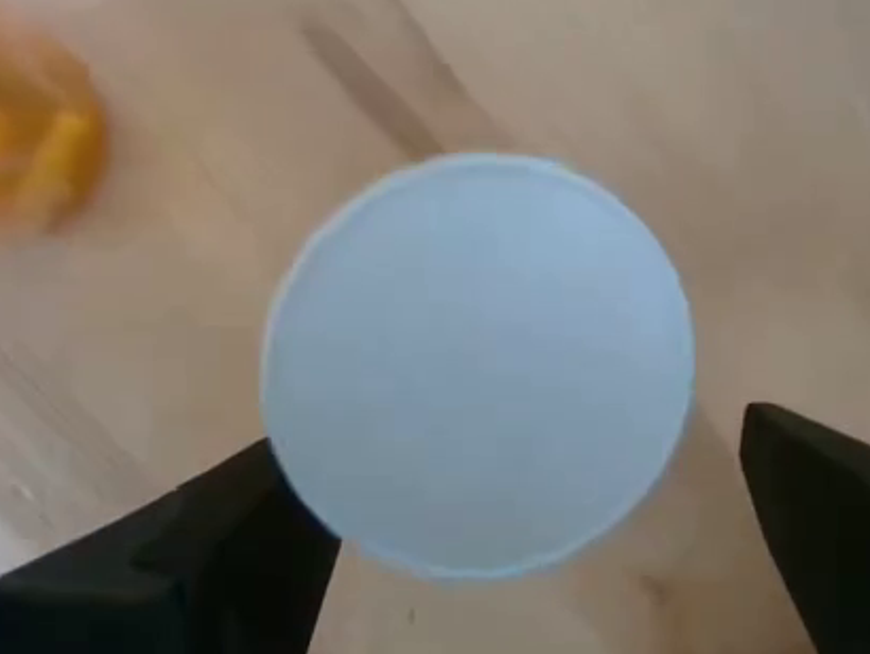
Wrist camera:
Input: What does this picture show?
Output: A round, pale blue-grey object sits on a wooden surface between two black gripper fingers, with a blurry orange item at the upper left.
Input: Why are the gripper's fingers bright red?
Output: They aren't red; they're black.
Input: How far is the point at (478,362) from the end of the gripper fingers? (in millimeters) A rough figure will do.
Output: 44 mm.
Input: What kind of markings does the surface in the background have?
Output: It has wood grain with some darker brown streaks.
